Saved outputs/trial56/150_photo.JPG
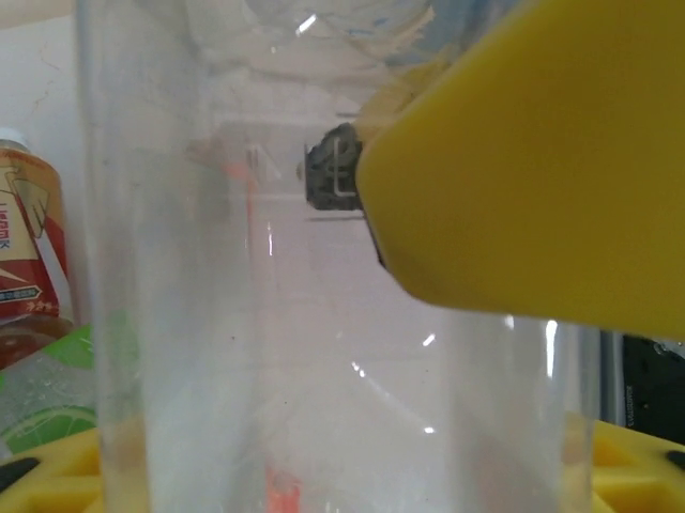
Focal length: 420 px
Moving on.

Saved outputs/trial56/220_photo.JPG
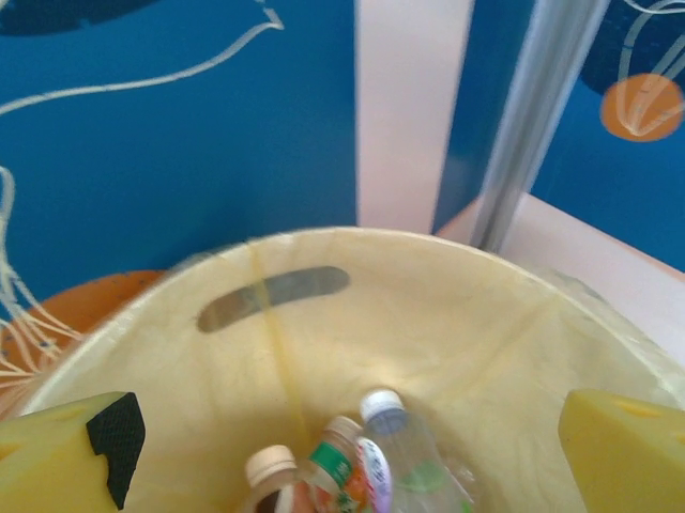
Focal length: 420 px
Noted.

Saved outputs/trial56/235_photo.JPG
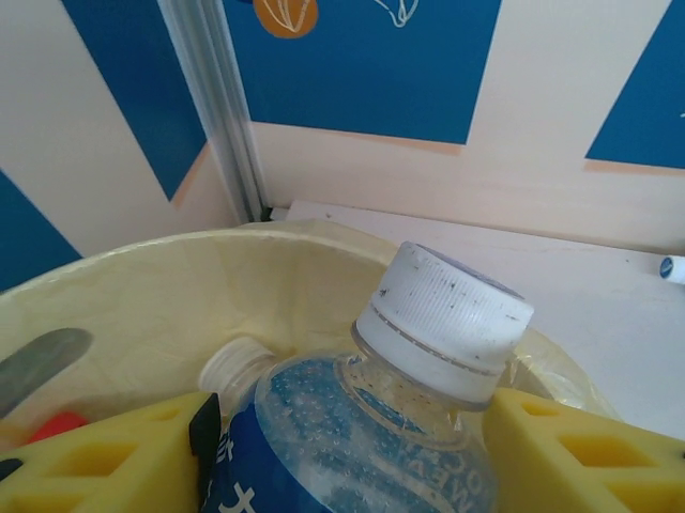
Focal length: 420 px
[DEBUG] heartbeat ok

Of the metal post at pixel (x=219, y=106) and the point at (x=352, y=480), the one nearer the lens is the point at (x=352, y=480).
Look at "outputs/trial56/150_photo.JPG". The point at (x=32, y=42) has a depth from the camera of 44.7 centimeters.
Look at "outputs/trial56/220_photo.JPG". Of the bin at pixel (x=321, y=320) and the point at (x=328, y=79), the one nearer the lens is the point at (x=328, y=79).
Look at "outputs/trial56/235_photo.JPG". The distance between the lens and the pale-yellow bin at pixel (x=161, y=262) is 18.4 centimeters.
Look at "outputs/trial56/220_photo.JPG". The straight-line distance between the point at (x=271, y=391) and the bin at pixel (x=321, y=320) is 7.2 centimeters.
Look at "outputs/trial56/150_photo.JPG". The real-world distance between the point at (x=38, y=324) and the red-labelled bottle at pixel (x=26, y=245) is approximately 4.9 centimeters.
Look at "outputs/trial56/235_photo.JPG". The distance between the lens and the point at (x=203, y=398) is 8.7 centimeters.
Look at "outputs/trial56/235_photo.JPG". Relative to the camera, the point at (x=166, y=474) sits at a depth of 6.7 centimeters.
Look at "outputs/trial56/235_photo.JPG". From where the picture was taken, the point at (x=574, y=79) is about 37.9 centimeters away.
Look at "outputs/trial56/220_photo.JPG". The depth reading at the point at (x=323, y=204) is 27.1 centimeters.
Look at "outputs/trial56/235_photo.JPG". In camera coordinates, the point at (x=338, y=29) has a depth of 38.9 centimeters.
